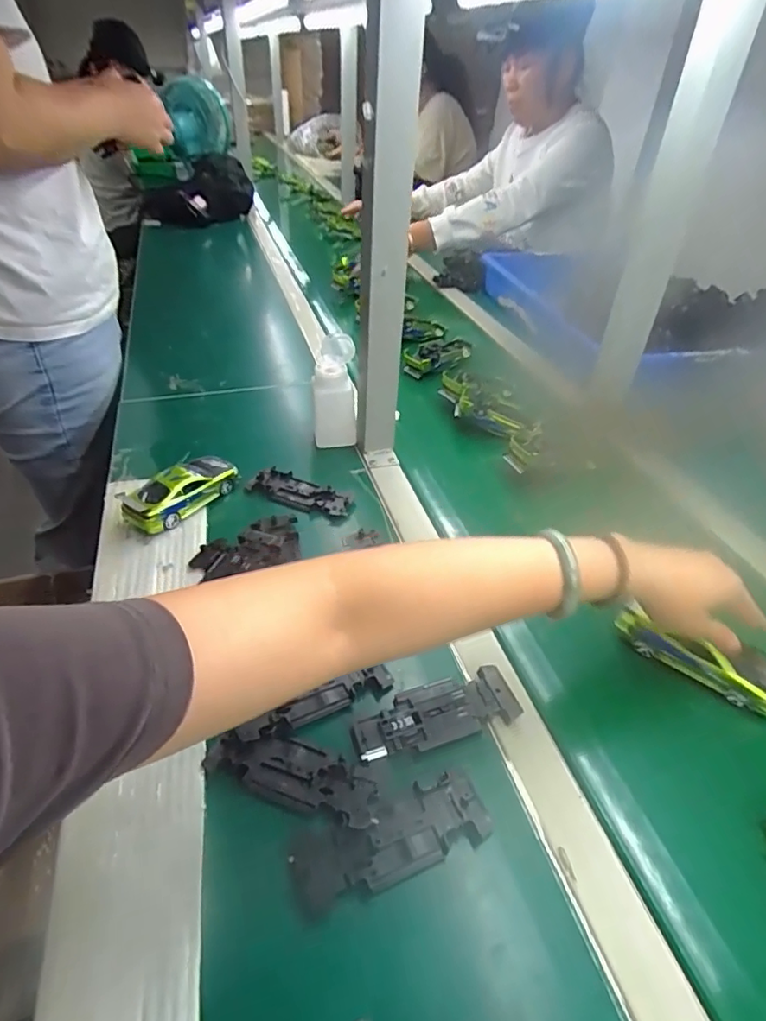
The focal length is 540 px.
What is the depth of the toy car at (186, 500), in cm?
59.8
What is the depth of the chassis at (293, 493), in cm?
62.5
